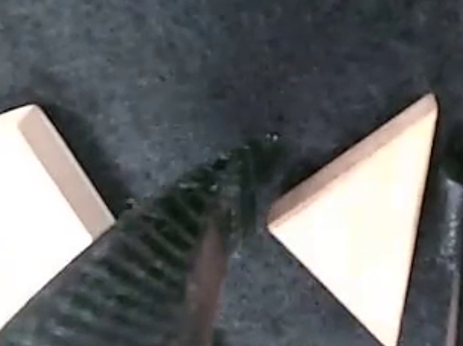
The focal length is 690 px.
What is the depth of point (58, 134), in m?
0.12
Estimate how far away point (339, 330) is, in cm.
13.3
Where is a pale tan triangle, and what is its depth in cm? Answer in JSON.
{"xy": [346, 220], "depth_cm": 11.4}
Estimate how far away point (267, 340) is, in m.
0.14
